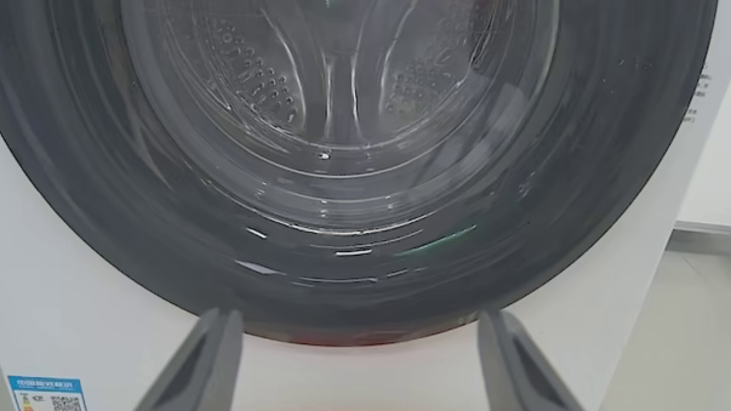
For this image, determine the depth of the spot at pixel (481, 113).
Roughly 0.451 metres

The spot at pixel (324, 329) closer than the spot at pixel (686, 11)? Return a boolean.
False

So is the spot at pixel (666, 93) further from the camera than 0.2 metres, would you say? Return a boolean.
True

